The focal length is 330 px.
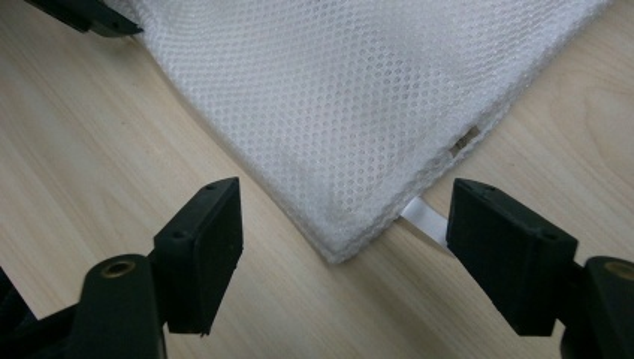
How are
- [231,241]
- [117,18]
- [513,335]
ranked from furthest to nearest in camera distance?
[117,18], [513,335], [231,241]

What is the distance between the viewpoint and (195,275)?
0.221ft

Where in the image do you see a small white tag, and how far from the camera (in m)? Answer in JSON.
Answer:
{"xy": [423, 220], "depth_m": 0.142}

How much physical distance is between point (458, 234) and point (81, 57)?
20.4cm

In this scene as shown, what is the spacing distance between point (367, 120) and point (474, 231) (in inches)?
3.09

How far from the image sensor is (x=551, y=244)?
0.064 m

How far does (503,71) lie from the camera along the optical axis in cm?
14.3

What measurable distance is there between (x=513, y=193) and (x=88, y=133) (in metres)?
0.208

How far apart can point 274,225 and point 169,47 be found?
108 millimetres

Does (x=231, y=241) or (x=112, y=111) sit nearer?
(x=231, y=241)

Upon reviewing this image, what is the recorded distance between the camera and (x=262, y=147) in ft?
0.505

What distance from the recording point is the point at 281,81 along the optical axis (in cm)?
15.7

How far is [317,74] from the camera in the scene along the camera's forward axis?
15.6 cm

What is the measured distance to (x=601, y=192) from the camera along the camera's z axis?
0.439 feet

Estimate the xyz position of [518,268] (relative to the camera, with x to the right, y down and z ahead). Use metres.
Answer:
(0.044, 0.019, 0.070)

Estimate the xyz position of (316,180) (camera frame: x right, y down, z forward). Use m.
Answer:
(0.000, 0.000, 0.150)

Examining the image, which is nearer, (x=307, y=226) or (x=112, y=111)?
(x=307, y=226)

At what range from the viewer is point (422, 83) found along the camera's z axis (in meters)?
0.147
